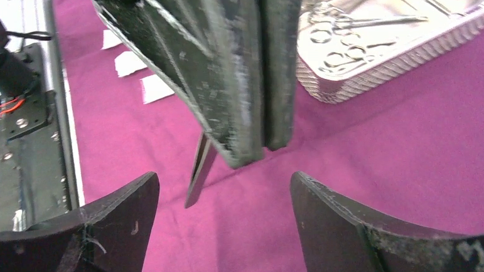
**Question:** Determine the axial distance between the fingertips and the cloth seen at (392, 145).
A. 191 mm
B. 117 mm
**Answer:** B

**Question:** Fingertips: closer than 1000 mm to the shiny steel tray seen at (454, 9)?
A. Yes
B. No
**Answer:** A

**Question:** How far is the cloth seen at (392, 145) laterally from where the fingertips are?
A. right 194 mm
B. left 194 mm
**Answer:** A

